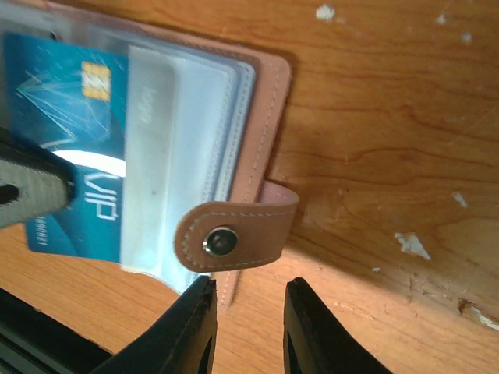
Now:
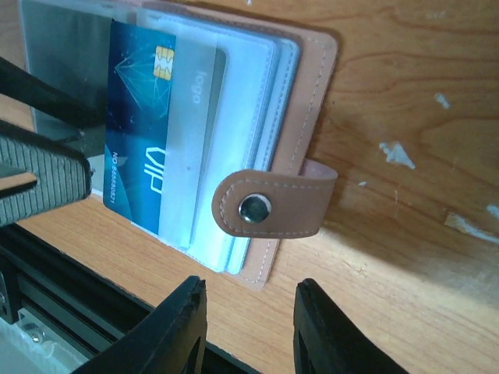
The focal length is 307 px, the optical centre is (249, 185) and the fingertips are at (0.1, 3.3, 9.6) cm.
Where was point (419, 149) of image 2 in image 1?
[434, 242]
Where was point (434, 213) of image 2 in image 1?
[453, 305]
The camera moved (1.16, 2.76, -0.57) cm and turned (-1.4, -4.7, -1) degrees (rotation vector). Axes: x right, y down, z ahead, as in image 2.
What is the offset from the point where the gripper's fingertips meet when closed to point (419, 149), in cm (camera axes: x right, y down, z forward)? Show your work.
Match in image 1: (434, 242)
Lens distortion: small
Without the rotation = (434, 242) rotated by (1.4, 4.7, 1) degrees = (468, 241)
Shift in y = 241 - 149 = 92 px
Pixels from centre = 241 - 185 = 56 px
Depth = (focal length * move down - pixels from centre * move ahead) / shift = (307 * 2.76 - 56 * (-0.57)) / 92 = (847.32 - (-31.92)) / 92 = 879.24 / 92 = 9.6 cm
Right of the camera = (x - centre x) * depth / focal length = (419 - 249) * 9.6 / 307 = 5.3 cm
Down from the camera = (y - centre y) * depth / focal length = (149 - 185) * 9.6 / 307 = -1.1 cm
From the fingertips = (right, down, depth) - fingertips = (5.3, -1.1, 9.6) - (0.1, 3.3, 9.6) = (5.2, -4.4, 0.0) cm
Would the fingertips close on that exact spot? no
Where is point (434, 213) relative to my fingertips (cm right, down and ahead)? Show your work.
Match in image 1: (453, 305)
Lens distortion: small
Without the rotation = (453, 305) rotated by (1.4, 4.7, 1) degrees = (487, 307)
Shift in y = 307 - 213 = 94 px
Pixels from centre = 307 - 185 = 122 px
Depth = (focal length * move down - pixels from centre * move ahead) / shift = (307 * 2.76 - 122 * (-0.57)) / 94 = (847.32 - (-69.54)) / 94 = 916.86 / 94 = 9.8 cm
Right of the camera = (x - centre x) * depth / focal length = (434 - 249) * 9.8 / 307 = 5.9 cm
Down from the camera = (y - centre y) * depth / focal length = (213 - 185) * 9.8 / 307 = 0.9 cm
From the fingertips = (right, down, depth) - fingertips = (5.9, 0.9, 9.8) - (0.1, 3.3, 9.6) = (5.8, -2.4, 0.2) cm
Would the fingertips close on that exact spot? no
